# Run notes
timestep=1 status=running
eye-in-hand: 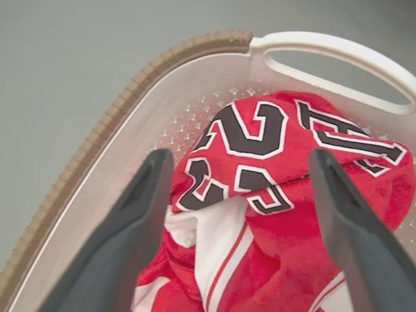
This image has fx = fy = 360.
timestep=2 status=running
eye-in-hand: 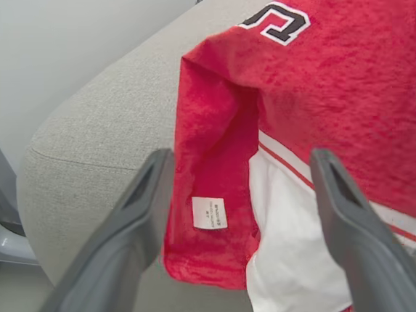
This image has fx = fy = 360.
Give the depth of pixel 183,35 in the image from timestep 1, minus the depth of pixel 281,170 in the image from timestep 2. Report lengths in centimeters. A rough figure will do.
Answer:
20 centimetres
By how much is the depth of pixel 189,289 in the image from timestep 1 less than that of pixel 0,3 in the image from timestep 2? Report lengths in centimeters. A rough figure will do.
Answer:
35 centimetres
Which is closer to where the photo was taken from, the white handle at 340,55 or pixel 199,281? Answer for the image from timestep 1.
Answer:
the white handle at 340,55
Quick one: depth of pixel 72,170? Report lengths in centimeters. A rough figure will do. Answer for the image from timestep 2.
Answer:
approximately 37 centimetres
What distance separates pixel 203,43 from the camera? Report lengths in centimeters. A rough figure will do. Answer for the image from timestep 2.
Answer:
approximately 24 centimetres
